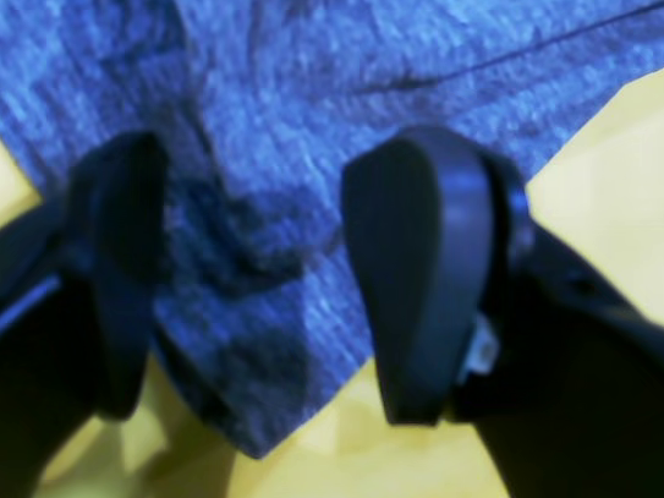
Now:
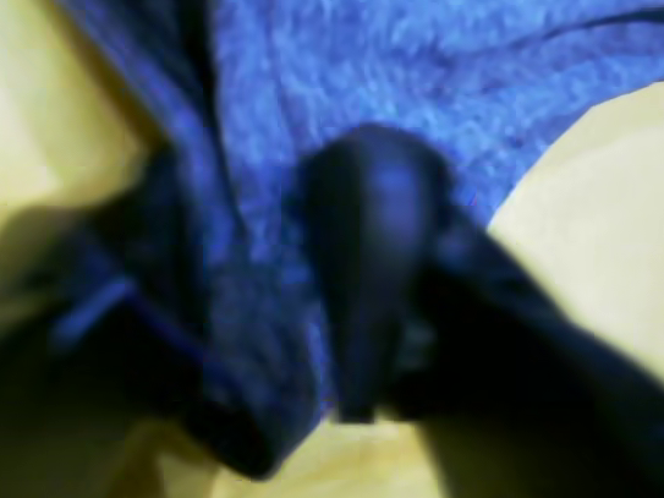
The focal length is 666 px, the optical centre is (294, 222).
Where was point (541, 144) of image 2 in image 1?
[562, 132]
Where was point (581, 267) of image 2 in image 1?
[634, 242]
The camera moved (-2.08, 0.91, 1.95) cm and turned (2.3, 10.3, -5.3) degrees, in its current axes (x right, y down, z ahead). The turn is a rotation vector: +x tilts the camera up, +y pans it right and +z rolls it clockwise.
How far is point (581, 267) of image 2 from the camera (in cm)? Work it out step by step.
Same point in image 1: (634, 242)
Lens distortion: small
Corrected for the turn = (634, 242) rotated by (-2.3, -10.3, 5.3) degrees = (491, 290)
Parallax in x = 491 - 581 = -90 px
Pixels from centre = 491 - 294 = 197 px
Depth = (focal length · move right - pixels from centre · move ahead) / parallax = (666 · (-2.08) - 197 · 1.95) / (-90) = (-1385.28 - 384.15) / (-90) = -1769.43 / (-90) = 19.7 cm
